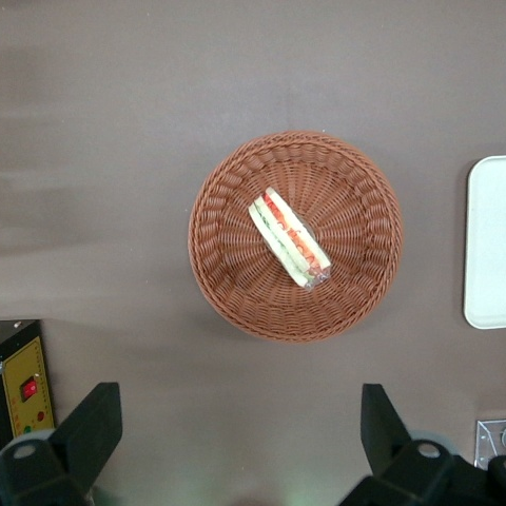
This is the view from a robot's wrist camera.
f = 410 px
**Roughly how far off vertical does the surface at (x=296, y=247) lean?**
48°

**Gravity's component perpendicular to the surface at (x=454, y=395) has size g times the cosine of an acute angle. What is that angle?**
0°

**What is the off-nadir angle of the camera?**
11°

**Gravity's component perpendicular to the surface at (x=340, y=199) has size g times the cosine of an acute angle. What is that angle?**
0°

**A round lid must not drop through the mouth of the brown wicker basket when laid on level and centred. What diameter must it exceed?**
27.2 cm

